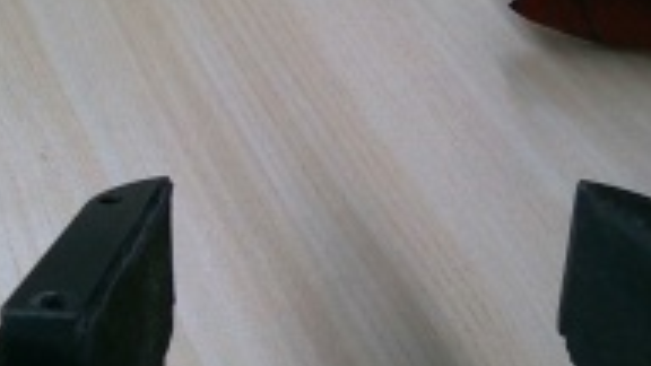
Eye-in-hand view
i need the depth for the spot at pixel (615, 106)
(in cm)
Answer:
16.1 cm
How far away does the spot at pixel (215, 93) sit from the point where this was shot? (in cm)
Answer:
17.3 cm
Say which is nearer to the lens: the spot at pixel (272, 5) or the spot at pixel (259, 357).
Answer:
the spot at pixel (259, 357)
